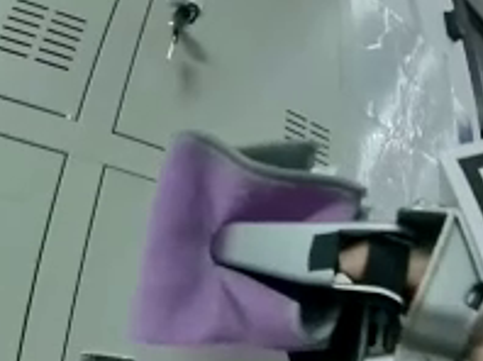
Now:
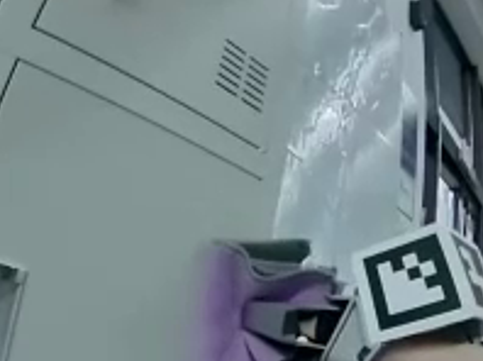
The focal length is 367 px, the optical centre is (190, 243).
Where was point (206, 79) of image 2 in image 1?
hidden
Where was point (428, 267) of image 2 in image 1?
moved
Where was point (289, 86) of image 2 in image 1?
[348, 140]
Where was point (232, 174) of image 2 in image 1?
hidden
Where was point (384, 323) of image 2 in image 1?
moved
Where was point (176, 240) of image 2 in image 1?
hidden
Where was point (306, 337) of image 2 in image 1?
moved
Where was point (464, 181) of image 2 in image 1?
out of view
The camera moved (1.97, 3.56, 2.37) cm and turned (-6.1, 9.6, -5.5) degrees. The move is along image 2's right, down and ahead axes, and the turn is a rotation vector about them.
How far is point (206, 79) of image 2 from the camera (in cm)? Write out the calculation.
In image 1: hidden, so can't triangulate
Depth ≈ 34.4 cm
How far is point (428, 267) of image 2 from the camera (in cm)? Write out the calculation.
In image 1: it moved, so can't triangulate
Depth ≈ 20.1 cm
